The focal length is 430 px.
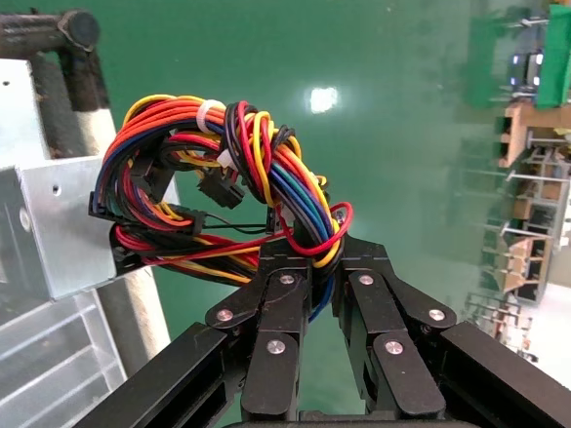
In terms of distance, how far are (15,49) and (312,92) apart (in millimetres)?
1666

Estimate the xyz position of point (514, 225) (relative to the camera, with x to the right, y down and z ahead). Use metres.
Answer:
(2.574, 0.132, 4.718)

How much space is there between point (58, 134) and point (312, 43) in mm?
1657

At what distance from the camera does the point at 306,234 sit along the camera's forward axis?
130 millimetres

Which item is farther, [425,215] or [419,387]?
[425,215]

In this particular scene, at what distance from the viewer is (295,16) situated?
173.5 cm

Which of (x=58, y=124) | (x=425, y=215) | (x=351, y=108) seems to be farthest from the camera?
(x=425, y=215)

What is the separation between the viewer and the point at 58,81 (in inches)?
13.51

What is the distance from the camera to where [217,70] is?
147.5cm

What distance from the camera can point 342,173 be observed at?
2.16 m

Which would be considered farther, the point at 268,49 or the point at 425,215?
the point at 425,215

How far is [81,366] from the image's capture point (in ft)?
1.36

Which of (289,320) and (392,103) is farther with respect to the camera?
(392,103)

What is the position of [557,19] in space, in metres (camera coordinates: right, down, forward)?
(2.596, -1.851, 4.023)

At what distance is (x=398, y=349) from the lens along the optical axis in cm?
8.8

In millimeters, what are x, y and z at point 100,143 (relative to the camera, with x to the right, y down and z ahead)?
(-158, -60, 366)

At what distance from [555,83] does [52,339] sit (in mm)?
4847

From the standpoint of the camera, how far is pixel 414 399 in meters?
0.07

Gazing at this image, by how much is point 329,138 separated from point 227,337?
197.6cm

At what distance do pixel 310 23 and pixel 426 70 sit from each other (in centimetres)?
120.6

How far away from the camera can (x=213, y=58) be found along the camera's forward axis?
1453 mm

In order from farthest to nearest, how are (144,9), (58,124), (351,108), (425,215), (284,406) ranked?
(425,215) > (351,108) > (144,9) > (58,124) > (284,406)

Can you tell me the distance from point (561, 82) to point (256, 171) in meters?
4.91
